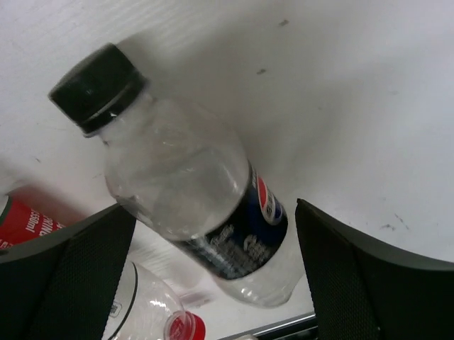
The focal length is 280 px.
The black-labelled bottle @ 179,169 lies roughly 5.2 centimetres from the fingertips.
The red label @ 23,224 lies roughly 10.0 centimetres from the fingertips.
